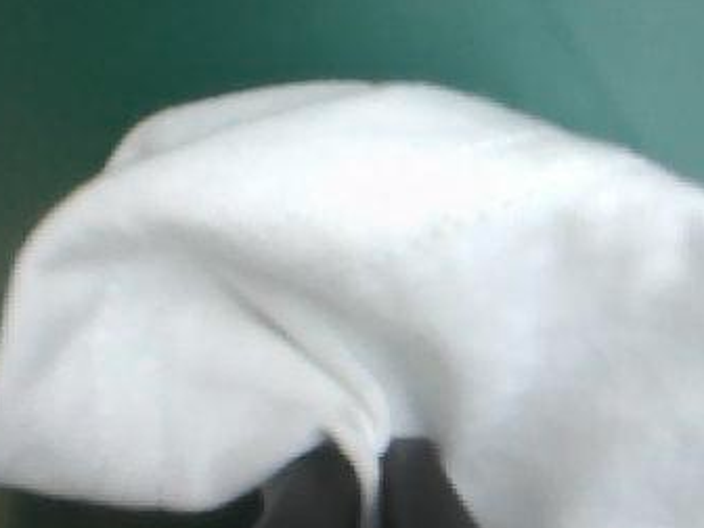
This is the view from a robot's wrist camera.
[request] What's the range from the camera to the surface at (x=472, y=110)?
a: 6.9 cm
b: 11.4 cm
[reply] b
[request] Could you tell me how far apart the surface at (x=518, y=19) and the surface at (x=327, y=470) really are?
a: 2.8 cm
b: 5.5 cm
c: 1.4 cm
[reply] b
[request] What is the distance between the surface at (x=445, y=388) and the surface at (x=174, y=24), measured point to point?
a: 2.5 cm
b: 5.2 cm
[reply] b
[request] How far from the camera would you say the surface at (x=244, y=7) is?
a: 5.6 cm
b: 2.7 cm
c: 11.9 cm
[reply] c
